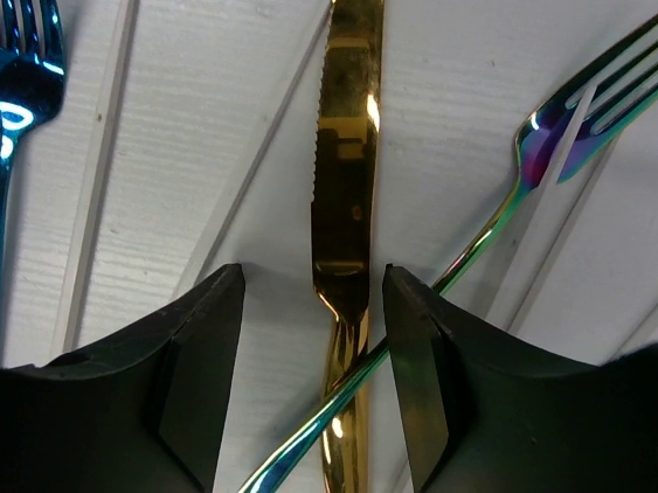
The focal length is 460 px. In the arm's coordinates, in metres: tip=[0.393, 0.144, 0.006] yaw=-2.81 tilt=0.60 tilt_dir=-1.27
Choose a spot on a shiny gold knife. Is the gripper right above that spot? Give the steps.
Shiny gold knife: pixel (351, 81)
Where the gripper would land: (311, 275)
Error right in the picture ≈ 0.012 m
Error up in the picture ≈ 0.060 m
Picture right, in the arm's axes = (cos(yaw), sin(yaw)) = (cos(-2.81), sin(-2.81)) = (-0.946, -0.326)
Picture up, in the arm's axes = (-sin(yaw), cos(yaw)) = (0.326, -0.946)
Move = error right × picture right + error up × picture up = 0.012 × (-0.946, -0.326) + 0.060 × (0.326, -0.946) = (0.008, -0.061) m
Goal = tip + move = (0.393, 0.144) + (0.008, -0.061) = (0.401, 0.083) m
Distance to move = √(0.008² + (-0.061)²) = 0.062 m
Lined up (within 0.02 m)? 0.062 ≥ 0.02, so no
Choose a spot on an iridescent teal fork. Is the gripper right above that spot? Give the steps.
Iridescent teal fork: pixel (638, 83)
Where the gripper would land: (311, 275)
Error right in the picture ≈ 0.096 m
Error up in the picture ≈ 0.059 m
Picture right, in the arm's axes = (cos(yaw), sin(yaw)) = (cos(-2.81), sin(-2.81)) = (-0.946, -0.326)
Picture up, in the arm's axes = (-sin(yaw), cos(yaw)) = (0.326, -0.946)
Move = error right × picture right + error up × picture up = 0.096 × (-0.946, -0.326) + 0.059 × (0.326, -0.946) = (-0.072, -0.087) m
Goal = tip + move = (0.393, 0.144) + (-0.072, -0.087) = (0.321, 0.057) m
Distance to move = √((-0.072)² + (-0.087)²) = 0.113 m
Lined up (within 0.02 m)? 0.113 ≥ 0.02, so no
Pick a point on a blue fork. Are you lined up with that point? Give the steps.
Blue fork: pixel (23, 67)
Where the gripper would land: (311, 275)
Error right in the picture ≈ -0.082 m
Error up in the picture ≈ 0.066 m
Picture right, in the arm's axes = (cos(yaw), sin(yaw)) = (cos(-2.81), sin(-2.81)) = (-0.946, -0.326)
Picture up, in the arm's axes = (-sin(yaw), cos(yaw)) = (0.326, -0.946)
Move = error right × picture right + error up × picture up = -0.082 × (-0.946, -0.326) + 0.066 × (0.326, -0.946) = (0.099, -0.036) m
Goal = tip + move = (0.393, 0.144) + (0.099, -0.036) = (0.492, 0.108) m
Distance to move = √(0.099² + (-0.036)²) = 0.105 m
Lined up (within 0.02 m)? 0.105 ≥ 0.02, so no
